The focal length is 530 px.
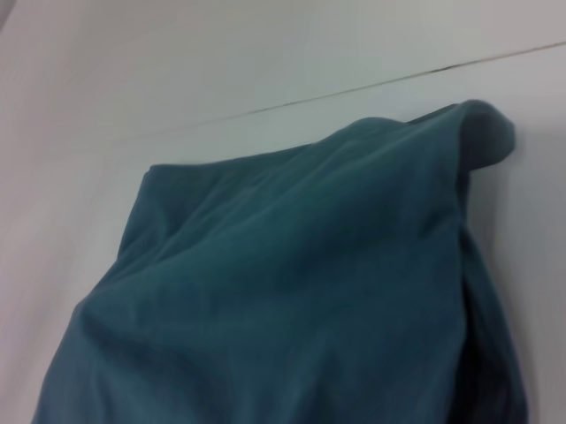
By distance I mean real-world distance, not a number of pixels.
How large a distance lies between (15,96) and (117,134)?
0.841 ft

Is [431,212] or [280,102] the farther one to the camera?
[280,102]

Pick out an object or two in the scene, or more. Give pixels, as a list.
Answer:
- blue shirt [301,292]

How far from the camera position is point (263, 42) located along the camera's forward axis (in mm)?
443

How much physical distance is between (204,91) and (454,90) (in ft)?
0.721

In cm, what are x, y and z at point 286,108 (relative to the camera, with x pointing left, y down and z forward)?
(0.1, -7.7, 38.9)

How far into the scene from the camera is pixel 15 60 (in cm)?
72.5

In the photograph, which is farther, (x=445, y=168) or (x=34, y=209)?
(x=34, y=209)

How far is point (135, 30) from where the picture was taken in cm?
57.8

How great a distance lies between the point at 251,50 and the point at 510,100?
227 millimetres

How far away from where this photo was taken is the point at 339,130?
0.346m

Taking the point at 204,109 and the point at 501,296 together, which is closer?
the point at 501,296

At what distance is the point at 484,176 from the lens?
0.281m

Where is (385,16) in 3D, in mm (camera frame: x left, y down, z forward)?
(-68, -139, 379)

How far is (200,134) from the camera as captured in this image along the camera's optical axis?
0.430 meters

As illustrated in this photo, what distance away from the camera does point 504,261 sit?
0.835ft

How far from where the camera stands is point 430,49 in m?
0.342

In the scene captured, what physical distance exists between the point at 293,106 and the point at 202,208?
0.098 metres
